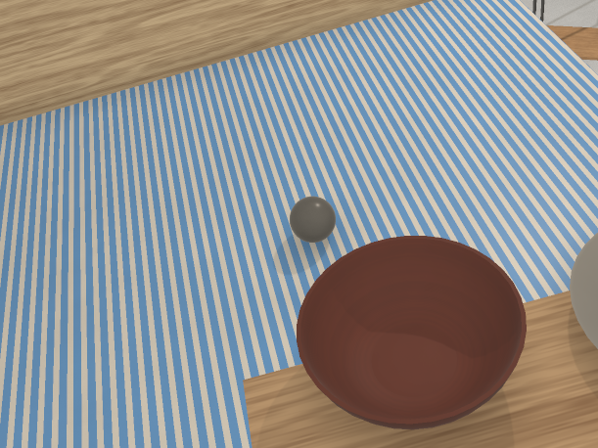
[request] For this photo, is the ball @ (312,219) or pixel (309,313) closer to the camera?
[reply] Pixel (309,313).
[request] The bowl @ (411,332) closer than 34 inches to the lens? (yes/no)
[reply] Yes.
[request] distance the ball @ (312,219) and the bowl @ (411,332)
In inches, please. Round it.
[reply] Roughly 5 inches.
